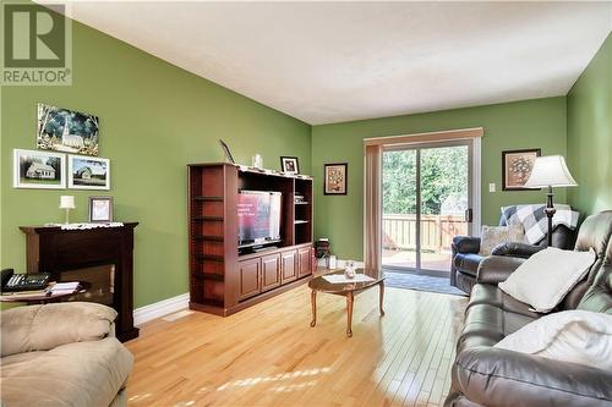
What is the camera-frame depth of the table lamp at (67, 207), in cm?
226.2
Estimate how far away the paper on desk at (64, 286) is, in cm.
201.0
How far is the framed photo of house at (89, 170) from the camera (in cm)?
260.5
